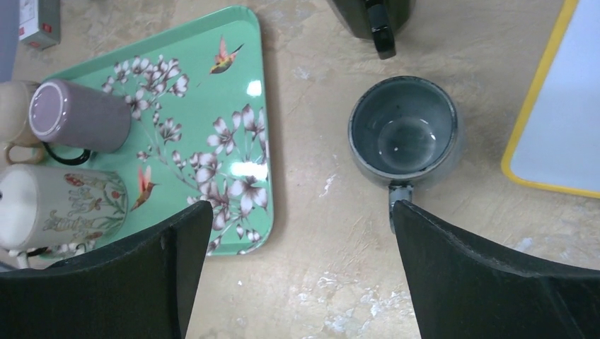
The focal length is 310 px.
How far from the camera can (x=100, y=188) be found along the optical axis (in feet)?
1.33

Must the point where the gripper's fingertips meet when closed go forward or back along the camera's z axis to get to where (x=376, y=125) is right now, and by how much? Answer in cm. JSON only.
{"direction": "forward", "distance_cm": 14.4}

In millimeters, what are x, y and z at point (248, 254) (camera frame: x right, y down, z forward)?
(-68, 96, 368)

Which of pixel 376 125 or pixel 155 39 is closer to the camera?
pixel 376 125

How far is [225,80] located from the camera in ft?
1.30

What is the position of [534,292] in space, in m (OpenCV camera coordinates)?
(0.044, 0.023, 0.058)

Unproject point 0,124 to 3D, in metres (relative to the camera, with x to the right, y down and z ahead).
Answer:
(-0.428, -0.070, 0.426)

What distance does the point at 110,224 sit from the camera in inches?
16.58

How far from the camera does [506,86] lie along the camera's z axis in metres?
0.28

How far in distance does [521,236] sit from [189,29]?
45.7 cm

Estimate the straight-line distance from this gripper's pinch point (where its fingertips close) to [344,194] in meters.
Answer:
0.19

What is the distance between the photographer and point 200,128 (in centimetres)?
40.3

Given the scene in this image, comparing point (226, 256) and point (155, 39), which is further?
point (155, 39)

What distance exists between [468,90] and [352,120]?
136 mm

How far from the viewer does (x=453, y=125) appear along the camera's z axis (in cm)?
21.8

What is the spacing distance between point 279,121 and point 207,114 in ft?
0.34

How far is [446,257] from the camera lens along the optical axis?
94mm

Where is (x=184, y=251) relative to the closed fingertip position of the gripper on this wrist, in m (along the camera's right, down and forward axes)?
(-0.044, 0.014, -0.035)

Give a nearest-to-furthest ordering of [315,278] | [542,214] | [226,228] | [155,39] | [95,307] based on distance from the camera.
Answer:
[95,307] → [542,214] → [315,278] → [226,228] → [155,39]

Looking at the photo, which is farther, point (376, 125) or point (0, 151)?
point (0, 151)

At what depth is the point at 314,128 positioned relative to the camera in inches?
13.78

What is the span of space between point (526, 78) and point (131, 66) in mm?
507

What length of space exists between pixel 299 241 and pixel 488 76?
253mm

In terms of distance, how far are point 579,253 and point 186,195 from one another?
415mm

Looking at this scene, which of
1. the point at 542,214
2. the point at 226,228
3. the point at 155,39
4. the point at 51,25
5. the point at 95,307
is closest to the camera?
the point at 95,307

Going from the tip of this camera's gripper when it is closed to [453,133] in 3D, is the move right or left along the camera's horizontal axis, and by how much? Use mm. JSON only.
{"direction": "right", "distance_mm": 107}

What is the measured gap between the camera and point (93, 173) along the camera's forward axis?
41.9cm
